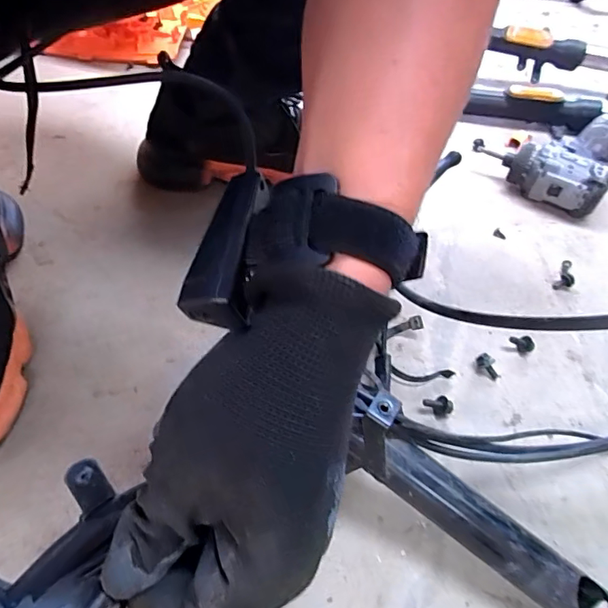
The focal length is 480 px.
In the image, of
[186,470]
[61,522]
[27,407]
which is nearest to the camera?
[186,470]

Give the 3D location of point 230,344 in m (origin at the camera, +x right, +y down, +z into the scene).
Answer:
(-0.025, 0.014, 0.166)

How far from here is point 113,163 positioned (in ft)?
1.814

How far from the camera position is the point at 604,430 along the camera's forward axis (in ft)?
1.219

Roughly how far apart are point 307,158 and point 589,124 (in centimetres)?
60.4

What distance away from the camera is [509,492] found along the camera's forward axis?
1.082 feet

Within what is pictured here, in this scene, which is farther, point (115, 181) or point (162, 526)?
point (115, 181)

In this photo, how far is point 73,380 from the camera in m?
0.352

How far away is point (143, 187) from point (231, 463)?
0.437 metres

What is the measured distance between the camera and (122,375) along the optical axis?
0.359 metres

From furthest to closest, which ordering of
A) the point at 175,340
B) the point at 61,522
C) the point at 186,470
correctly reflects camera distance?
the point at 175,340 → the point at 61,522 → the point at 186,470

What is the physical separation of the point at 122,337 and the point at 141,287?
57 millimetres

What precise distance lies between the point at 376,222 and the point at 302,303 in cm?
4.1

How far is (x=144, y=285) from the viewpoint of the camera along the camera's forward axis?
16.63 inches

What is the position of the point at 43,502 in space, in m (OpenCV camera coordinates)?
(-0.160, 0.122, 0.295)

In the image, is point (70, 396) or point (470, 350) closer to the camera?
point (70, 396)

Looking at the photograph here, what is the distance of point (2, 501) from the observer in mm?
294

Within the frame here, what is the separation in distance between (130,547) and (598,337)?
424 millimetres

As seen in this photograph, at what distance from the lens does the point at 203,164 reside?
493 mm

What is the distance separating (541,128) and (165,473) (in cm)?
72.5

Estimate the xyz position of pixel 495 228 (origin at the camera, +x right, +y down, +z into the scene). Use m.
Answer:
(0.209, -0.082, 0.523)

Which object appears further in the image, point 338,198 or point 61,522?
point 61,522

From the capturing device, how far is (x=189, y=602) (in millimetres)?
166
